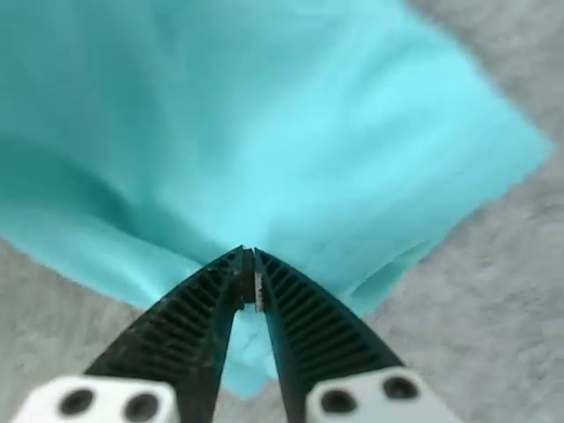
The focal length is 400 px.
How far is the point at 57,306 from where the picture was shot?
0.179 meters

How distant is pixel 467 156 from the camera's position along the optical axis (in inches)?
5.21

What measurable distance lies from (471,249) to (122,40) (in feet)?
0.498

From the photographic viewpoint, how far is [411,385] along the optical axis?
0.254ft

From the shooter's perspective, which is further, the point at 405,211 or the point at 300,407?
the point at 405,211

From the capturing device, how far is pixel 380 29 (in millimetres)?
120

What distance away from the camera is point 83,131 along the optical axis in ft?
0.435

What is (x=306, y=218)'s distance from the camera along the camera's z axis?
0.458ft

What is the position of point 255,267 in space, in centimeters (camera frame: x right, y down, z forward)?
(-0.7, 1.9, 12.2)

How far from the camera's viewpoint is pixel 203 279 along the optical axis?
0.111m

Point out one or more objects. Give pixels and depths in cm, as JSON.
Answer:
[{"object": "shirt", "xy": [264, 132], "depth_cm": 13.0}]

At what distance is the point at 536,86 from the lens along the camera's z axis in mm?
143

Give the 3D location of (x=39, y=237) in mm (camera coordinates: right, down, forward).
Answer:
(-83, 11, 140)

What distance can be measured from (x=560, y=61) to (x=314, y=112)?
0.091 meters

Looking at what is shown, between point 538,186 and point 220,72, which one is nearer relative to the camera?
point 220,72

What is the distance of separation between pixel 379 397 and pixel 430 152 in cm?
8.4

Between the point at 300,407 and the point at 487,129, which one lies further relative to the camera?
the point at 487,129
